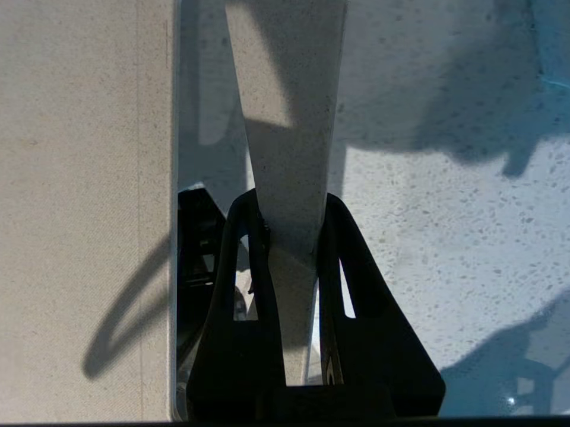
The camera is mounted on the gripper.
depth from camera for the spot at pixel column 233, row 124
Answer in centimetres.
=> 19.3 cm.
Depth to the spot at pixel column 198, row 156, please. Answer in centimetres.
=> 20.0 cm.
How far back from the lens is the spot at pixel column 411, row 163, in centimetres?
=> 20.9 cm.
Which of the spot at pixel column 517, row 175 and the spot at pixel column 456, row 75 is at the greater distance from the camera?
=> The spot at pixel column 517, row 175.
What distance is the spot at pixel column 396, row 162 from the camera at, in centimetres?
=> 20.8 cm.
